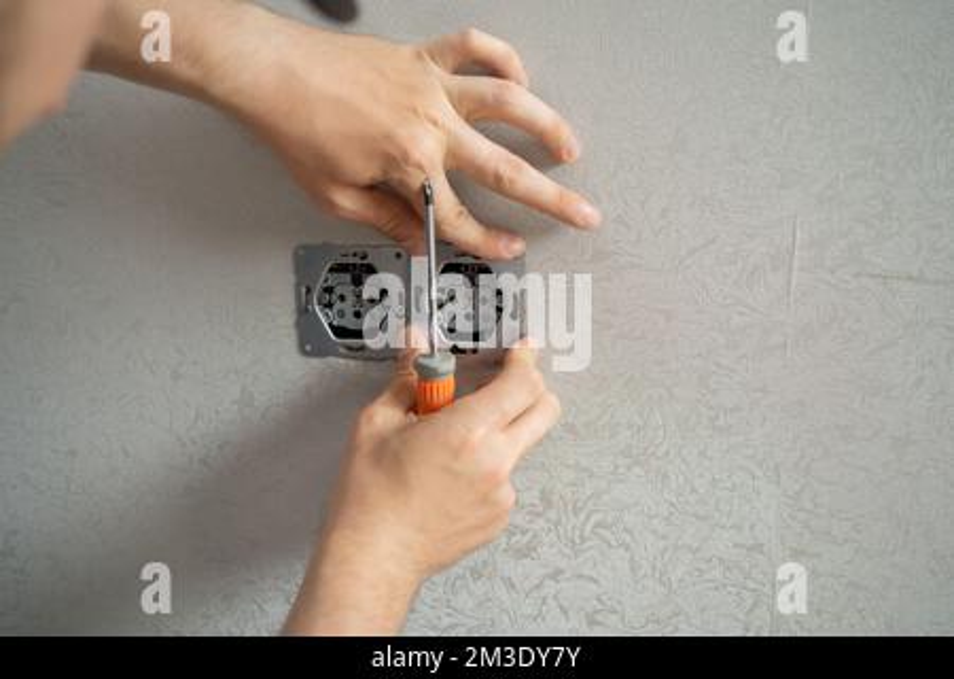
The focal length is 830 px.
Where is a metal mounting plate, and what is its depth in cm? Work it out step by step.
Location: (355, 302)
Endpoints: (295, 298), (518, 296)
Size in pixels = √((518 - 295)² + (298 - 296)²) = 223 px
Actual size ≈ 14.0 cm
Depth = focal length · actual size / size in pixels = 830 · 14.0 / 223 = 52.1 cm
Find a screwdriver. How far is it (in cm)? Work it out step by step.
Location: (433, 359)
Endpoints: (429, 181), (435, 410)
Size in pixels = √((435 - 429)² + (410 - 181)²) = 229 px
Actual size ≈ 12.4 cm
Depth = focal length · actual size / size in pixels = 830 · 12.4 / 229 = 44.9 cm
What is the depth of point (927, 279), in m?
0.468
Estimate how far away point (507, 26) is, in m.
0.473
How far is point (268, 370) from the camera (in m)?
0.547
